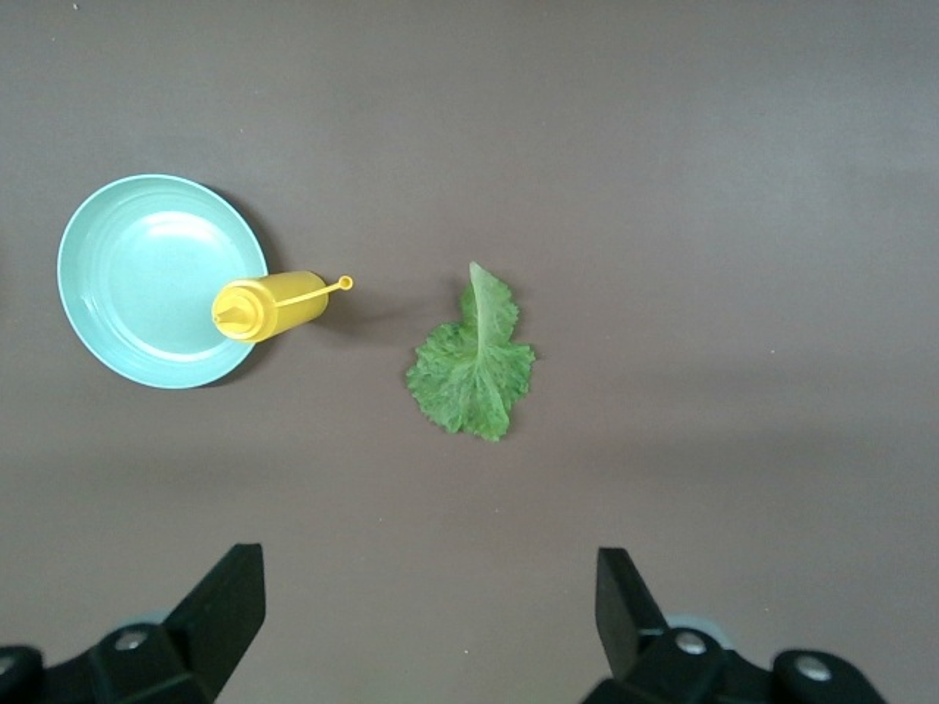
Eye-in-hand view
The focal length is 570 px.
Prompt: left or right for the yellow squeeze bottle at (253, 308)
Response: left

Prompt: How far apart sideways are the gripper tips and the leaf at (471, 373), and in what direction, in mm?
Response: 13 right

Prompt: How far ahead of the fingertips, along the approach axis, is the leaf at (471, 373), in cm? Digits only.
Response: 38.6

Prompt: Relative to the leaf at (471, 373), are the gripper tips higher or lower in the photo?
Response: lower

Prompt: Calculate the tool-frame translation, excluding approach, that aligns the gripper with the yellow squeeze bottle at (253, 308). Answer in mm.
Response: 142 left / 64 up

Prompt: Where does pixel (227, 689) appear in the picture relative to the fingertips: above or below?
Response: below

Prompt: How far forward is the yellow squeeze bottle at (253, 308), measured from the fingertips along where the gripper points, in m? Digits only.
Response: 0.246

